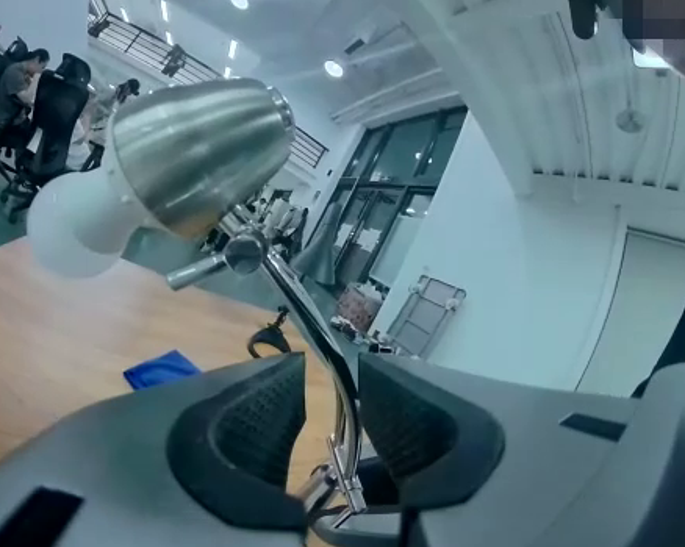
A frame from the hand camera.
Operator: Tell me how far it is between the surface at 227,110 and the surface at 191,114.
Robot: 0.01 m.
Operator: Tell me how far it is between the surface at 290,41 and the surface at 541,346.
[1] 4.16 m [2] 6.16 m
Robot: [2] 6.16 m
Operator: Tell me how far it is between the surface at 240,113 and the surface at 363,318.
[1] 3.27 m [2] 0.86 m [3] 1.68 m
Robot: [1] 3.27 m
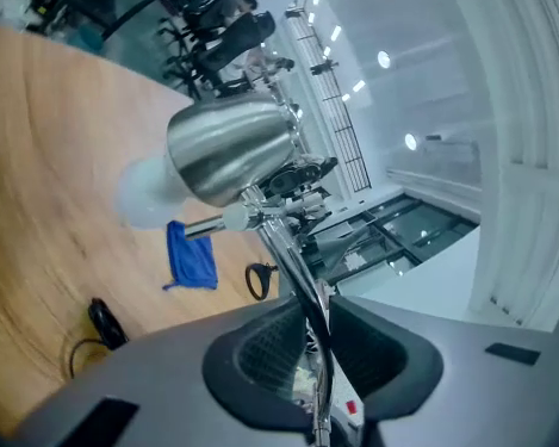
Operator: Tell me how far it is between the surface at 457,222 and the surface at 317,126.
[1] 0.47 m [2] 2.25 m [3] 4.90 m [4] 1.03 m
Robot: [3] 4.90 m
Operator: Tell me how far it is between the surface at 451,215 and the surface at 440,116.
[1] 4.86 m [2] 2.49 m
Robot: [2] 2.49 m
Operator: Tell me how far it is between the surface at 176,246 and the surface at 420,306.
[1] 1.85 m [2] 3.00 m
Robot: [2] 3.00 m
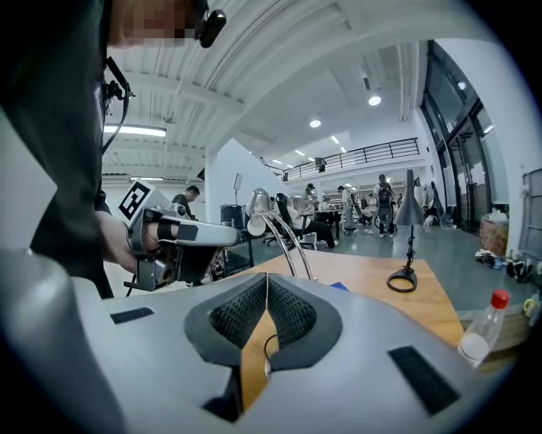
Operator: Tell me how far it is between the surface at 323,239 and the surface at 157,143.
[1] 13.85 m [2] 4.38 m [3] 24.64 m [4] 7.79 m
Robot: [2] 4.38 m
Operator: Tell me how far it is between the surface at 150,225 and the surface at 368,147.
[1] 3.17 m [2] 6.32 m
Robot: [2] 6.32 m
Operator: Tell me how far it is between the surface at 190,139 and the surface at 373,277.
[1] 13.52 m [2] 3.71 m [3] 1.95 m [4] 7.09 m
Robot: [2] 3.71 m
